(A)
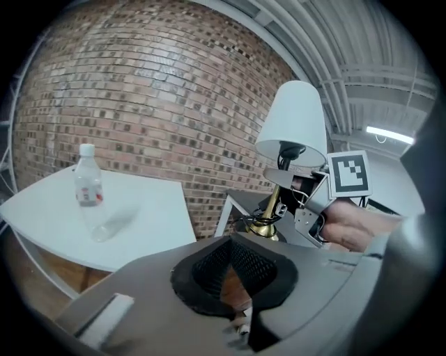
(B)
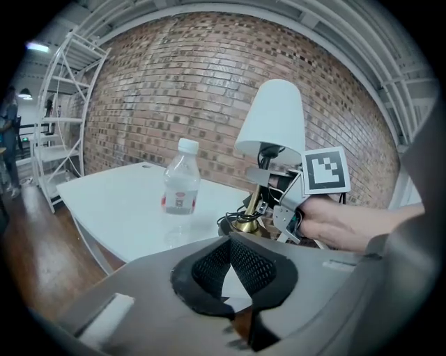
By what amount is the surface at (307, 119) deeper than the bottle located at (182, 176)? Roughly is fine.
42 cm.
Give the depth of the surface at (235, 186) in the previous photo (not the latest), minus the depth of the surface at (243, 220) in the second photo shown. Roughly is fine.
72 cm.
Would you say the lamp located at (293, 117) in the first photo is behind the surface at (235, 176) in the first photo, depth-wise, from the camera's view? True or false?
False.
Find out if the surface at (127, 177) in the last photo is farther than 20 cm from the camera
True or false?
True.
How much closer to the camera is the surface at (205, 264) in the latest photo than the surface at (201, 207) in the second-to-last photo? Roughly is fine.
79 cm.
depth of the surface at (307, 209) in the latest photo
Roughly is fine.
13 cm.
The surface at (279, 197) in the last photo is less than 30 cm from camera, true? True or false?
True.
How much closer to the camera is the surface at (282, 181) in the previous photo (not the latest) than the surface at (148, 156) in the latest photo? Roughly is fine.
49 cm.
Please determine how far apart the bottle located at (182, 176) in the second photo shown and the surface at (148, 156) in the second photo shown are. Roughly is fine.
75 cm.
